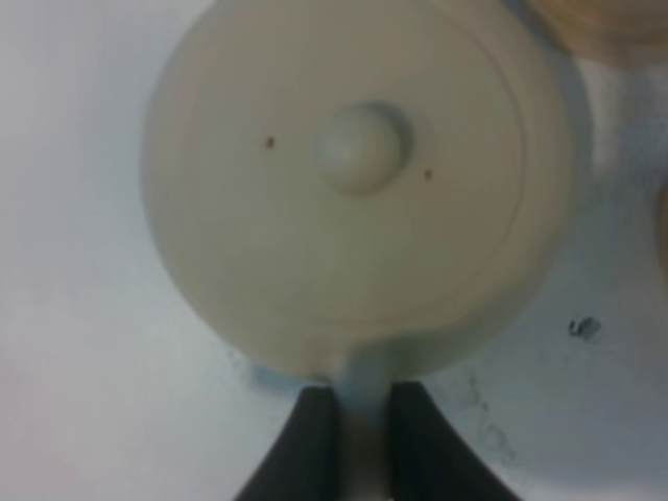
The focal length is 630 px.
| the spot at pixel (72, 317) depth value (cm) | 18 |
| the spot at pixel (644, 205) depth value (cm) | 16 |
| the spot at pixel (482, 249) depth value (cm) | 16 |
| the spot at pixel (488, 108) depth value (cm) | 15 |
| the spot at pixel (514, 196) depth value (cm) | 16 |
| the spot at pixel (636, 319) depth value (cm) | 17 |
